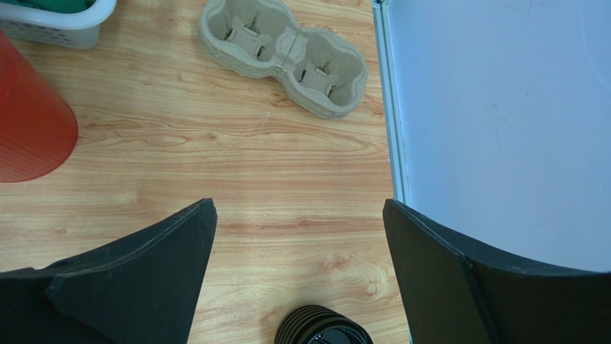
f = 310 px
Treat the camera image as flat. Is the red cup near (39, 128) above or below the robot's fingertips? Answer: In the camera image, the red cup near (39, 128) is above the robot's fingertips.
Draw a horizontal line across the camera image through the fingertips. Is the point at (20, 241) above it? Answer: No.
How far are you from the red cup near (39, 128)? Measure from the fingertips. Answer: Something like 9.7in.
